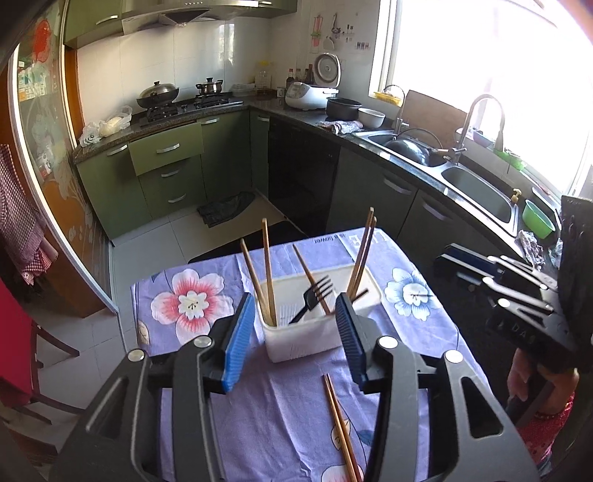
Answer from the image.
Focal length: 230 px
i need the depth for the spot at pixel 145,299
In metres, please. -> Around 0.383 metres.
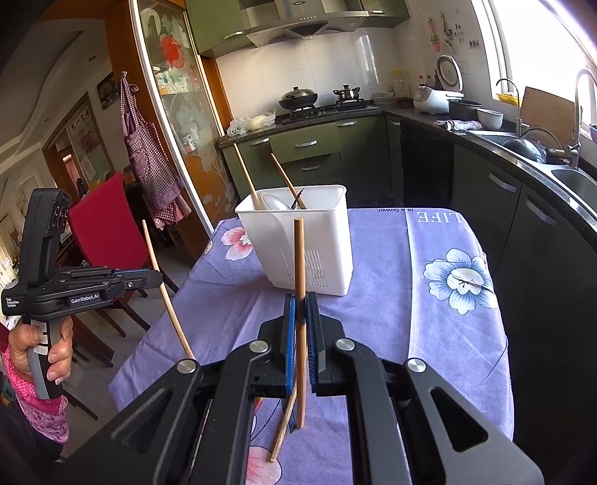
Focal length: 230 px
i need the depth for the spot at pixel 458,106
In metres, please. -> Around 0.774 metres.
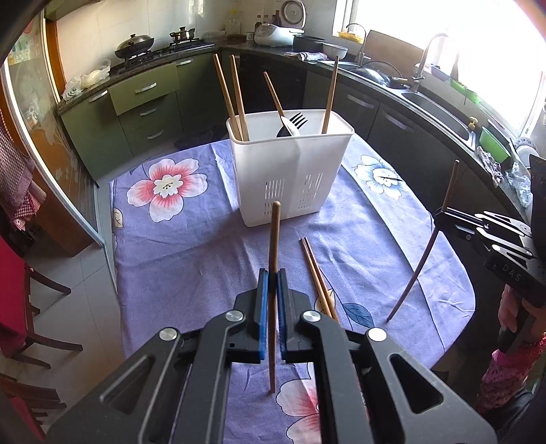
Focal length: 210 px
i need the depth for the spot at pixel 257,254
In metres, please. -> Around 0.295 metres.
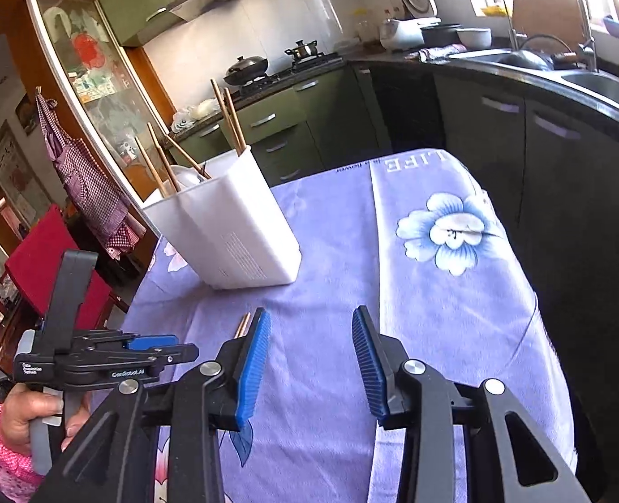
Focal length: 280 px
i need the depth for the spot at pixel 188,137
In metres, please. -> Around 1.485 metres.
